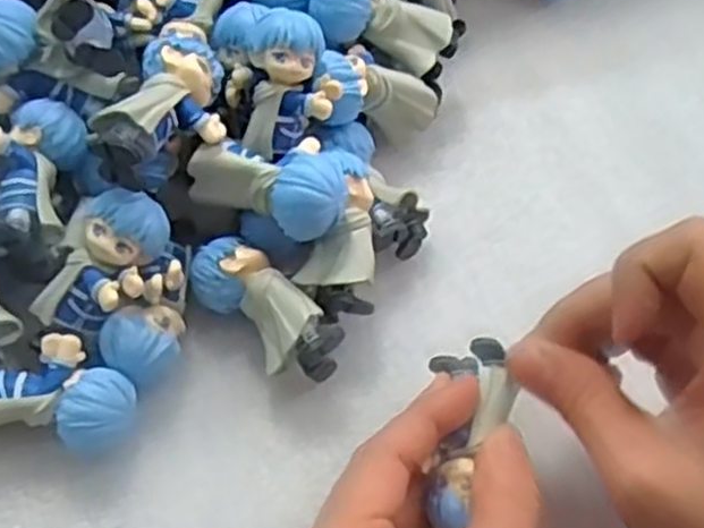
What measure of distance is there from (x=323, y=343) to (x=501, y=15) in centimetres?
20.7

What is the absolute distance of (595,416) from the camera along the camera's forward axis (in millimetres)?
257

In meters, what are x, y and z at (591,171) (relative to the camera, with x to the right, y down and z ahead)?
(0.103, -0.040, 0.377)

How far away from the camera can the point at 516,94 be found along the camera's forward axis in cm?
39.7

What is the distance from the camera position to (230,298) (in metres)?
0.315

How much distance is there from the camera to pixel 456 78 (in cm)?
39.8

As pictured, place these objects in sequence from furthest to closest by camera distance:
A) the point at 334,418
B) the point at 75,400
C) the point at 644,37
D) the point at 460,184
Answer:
the point at 644,37 → the point at 460,184 → the point at 334,418 → the point at 75,400

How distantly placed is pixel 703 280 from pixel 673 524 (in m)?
0.066

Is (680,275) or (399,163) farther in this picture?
(399,163)

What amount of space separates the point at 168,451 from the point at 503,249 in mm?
151

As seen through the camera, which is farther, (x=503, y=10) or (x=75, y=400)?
(x=503, y=10)

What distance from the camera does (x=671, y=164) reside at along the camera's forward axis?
0.380 m

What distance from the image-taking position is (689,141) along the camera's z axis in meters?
0.386

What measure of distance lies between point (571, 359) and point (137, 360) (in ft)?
0.462

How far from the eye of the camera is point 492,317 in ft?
1.106

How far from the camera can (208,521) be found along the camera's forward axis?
0.964ft

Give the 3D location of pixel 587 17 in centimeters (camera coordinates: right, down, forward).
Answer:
(11.5, -12.1, 42.6)

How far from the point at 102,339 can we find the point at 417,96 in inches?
6.13

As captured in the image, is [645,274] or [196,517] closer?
[645,274]

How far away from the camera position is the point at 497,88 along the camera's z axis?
0.398 meters

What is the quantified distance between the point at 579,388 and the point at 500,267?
93mm

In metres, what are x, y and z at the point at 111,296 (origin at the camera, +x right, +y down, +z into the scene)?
(-0.079, 0.011, 0.293)

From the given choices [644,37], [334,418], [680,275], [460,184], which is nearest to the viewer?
[680,275]
